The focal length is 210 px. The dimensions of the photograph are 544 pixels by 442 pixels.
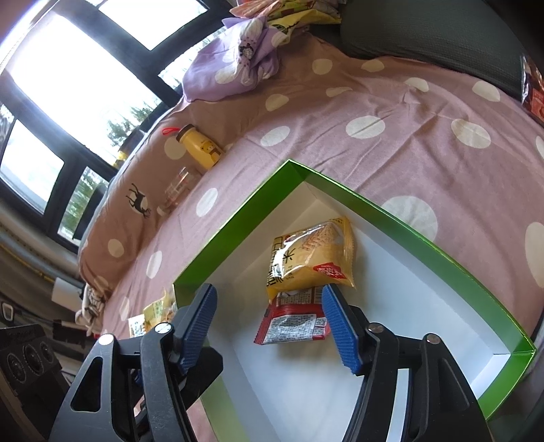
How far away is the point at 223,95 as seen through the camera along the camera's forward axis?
1.450 ft

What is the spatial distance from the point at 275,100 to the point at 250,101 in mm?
70

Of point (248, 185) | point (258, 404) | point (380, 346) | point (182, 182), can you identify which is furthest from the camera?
point (182, 182)

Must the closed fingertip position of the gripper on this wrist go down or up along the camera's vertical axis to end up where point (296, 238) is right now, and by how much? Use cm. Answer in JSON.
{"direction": "up", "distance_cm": 3.0}

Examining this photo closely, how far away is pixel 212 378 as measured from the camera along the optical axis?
85 millimetres

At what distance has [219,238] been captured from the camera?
0.744 feet

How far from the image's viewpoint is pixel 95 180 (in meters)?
0.953

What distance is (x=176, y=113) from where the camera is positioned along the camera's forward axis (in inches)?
19.54

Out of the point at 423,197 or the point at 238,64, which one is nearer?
the point at 423,197

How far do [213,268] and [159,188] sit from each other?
43.4cm

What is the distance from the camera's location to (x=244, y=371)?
194 mm

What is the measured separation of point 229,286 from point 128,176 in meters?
0.516

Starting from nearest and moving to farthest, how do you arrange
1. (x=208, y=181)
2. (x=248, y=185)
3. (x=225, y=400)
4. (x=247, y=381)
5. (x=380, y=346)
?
(x=380, y=346) < (x=225, y=400) < (x=247, y=381) < (x=248, y=185) < (x=208, y=181)

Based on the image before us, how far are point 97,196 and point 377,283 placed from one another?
4.923 feet

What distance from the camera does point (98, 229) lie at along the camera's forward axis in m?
0.541

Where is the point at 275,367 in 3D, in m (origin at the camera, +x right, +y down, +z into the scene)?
(0.005, 0.135, 0.179)

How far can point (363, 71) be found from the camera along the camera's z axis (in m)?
0.374

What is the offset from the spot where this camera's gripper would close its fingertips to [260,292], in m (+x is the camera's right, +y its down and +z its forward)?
(-0.013, 0.033, 0.109)

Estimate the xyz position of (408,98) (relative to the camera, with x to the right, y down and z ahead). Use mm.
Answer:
(246, -239, 256)

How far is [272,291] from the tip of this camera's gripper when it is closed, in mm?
61

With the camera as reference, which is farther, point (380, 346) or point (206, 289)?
point (206, 289)

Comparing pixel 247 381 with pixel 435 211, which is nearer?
pixel 435 211

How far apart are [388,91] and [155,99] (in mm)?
1199

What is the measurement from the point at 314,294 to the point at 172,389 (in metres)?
0.152

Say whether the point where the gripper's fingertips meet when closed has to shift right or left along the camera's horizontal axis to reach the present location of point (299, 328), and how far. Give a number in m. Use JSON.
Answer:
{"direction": "right", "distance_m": 0.024}

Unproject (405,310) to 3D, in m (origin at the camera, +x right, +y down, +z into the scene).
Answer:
(0.112, 0.065, 0.140)

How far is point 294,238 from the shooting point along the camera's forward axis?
0.206 meters
